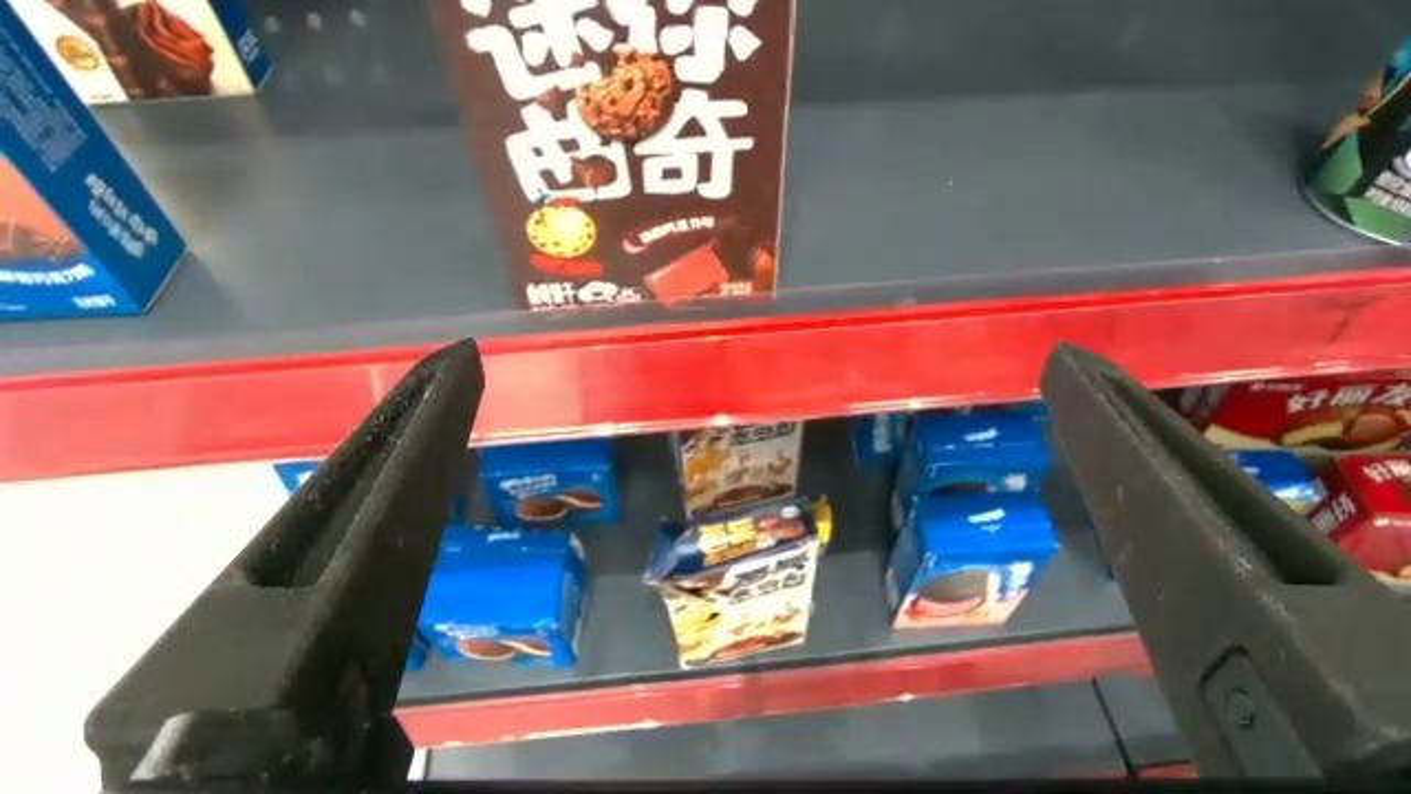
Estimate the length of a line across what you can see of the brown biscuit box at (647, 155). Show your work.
Real size ≈ 9.0 cm
Endpoints: (475, 155), (783, 155)
Size in the image = 783 − 475 = 308 px
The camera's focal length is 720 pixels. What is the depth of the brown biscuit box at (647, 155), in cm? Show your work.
Depth = focal length × real size / size in the image = 720 × 9.0 / 308 = 21.0 cm
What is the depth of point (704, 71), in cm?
19.4
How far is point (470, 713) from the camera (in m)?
0.59
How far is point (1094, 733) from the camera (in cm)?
90.0
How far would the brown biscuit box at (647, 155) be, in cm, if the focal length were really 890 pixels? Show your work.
Depth = focal length × real size / size in the image = 890 × 9.0 / 308 = 26.0 cm
